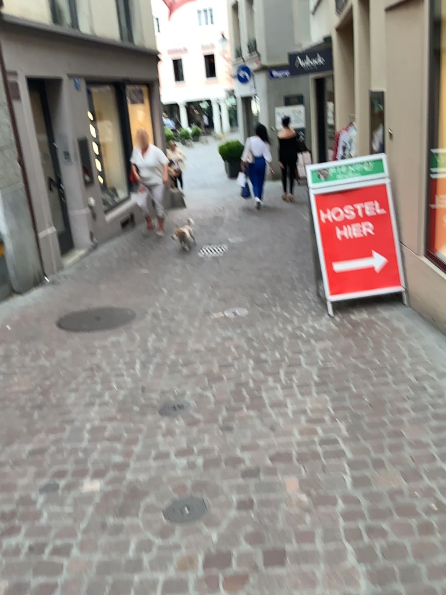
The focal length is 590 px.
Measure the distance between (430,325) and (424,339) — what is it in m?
0.30

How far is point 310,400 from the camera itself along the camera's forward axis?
3.21 metres

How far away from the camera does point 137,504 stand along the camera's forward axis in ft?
8.16

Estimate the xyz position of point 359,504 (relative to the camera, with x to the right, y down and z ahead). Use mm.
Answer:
(536, 814, 2311)

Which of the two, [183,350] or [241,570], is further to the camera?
[183,350]

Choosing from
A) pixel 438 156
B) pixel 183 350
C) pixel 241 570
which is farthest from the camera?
pixel 438 156

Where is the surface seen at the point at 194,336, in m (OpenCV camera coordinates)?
(-0.21, 0.30, 4.44)

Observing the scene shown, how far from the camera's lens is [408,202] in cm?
438

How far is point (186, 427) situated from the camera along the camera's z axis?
3.09 metres

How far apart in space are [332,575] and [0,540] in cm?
131

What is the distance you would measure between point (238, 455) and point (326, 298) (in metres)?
2.24

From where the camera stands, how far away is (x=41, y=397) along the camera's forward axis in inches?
142

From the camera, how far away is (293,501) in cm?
238

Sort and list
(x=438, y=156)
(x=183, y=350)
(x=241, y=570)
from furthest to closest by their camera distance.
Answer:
(x=438, y=156), (x=183, y=350), (x=241, y=570)

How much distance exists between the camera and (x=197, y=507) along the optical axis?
2.42 m

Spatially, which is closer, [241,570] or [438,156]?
[241,570]

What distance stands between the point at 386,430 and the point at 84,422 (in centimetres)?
161

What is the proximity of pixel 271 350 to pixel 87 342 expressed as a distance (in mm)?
1483

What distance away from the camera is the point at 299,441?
281cm

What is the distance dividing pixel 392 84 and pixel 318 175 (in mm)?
879

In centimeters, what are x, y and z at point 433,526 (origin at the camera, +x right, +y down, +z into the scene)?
(77, 83, 214)

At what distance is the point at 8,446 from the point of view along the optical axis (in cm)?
306
